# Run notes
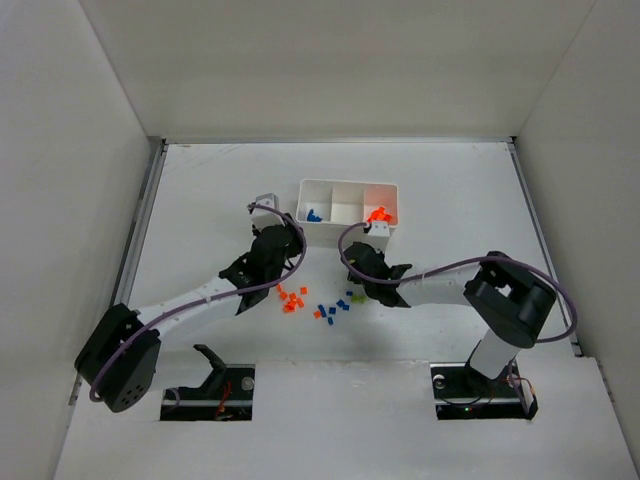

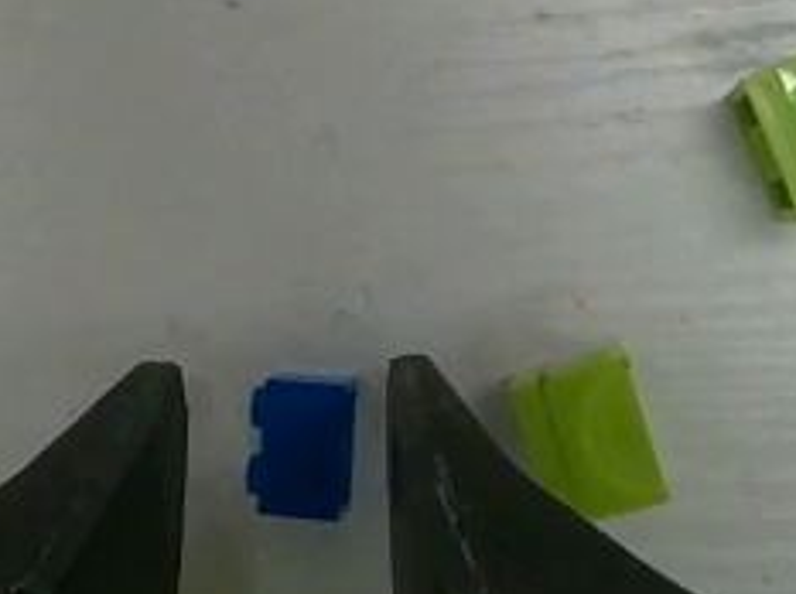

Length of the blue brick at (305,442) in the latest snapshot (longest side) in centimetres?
1.7 cm.
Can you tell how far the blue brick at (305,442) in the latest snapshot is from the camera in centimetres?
16.0 cm.
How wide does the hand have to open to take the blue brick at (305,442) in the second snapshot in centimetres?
1.2 cm.
